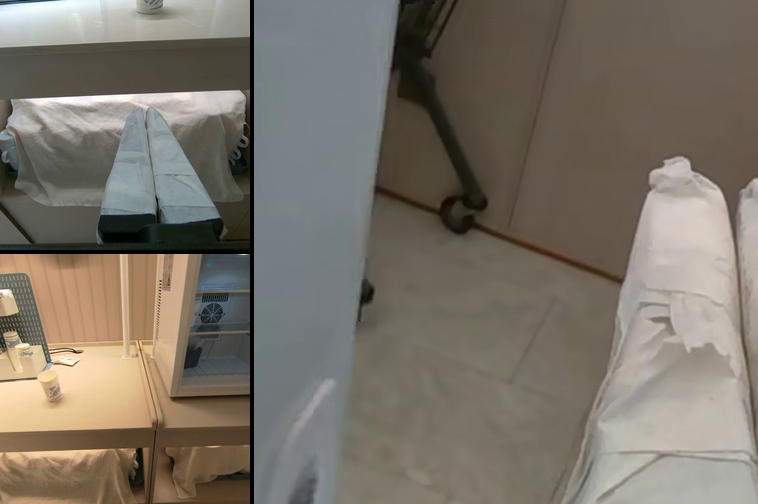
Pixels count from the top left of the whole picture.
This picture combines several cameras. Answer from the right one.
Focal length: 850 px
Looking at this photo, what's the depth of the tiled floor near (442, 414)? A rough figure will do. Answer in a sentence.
The z-distance from the camera to the tiled floor near (442, 414) is 70 inches.
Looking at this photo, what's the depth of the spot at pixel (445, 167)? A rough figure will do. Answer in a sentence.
The z-distance from the camera to the spot at pixel (445, 167) is 84 inches.
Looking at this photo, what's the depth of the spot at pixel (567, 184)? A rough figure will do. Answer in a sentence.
The z-distance from the camera to the spot at pixel (567, 184) is 79 inches.
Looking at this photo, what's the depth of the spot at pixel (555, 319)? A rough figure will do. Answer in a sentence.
The z-distance from the camera to the spot at pixel (555, 319) is 81 inches.
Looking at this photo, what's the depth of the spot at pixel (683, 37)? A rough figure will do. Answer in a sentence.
The z-distance from the camera to the spot at pixel (683, 37) is 67 inches.
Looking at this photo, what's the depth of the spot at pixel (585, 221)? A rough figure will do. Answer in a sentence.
The z-distance from the camera to the spot at pixel (585, 221) is 81 inches.
